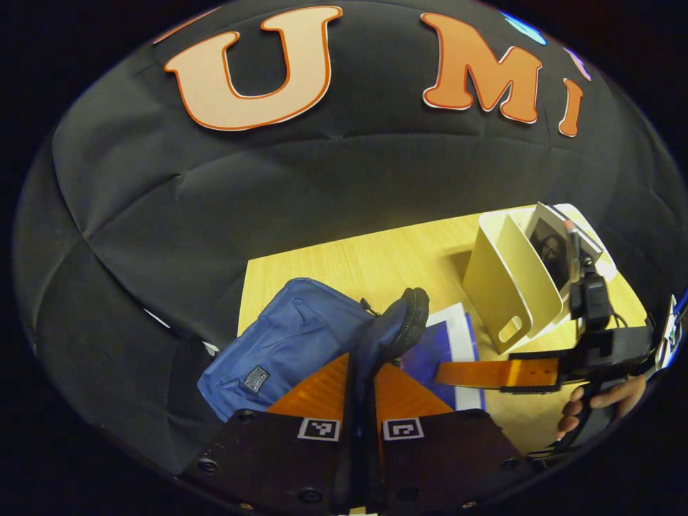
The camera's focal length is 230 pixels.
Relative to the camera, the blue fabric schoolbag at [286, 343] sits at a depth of 33.4 cm.
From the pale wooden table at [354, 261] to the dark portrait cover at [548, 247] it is 46.5 cm.
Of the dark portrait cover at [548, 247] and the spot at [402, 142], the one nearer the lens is the dark portrait cover at [548, 247].
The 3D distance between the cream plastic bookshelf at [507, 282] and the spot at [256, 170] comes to 53.4 cm.
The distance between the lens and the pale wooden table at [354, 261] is 59.9 cm.
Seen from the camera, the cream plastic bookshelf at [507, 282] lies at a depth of 30.6 cm.
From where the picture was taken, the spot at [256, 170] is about 42.9 cm away.
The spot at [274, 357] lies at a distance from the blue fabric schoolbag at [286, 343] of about 3.3 cm.
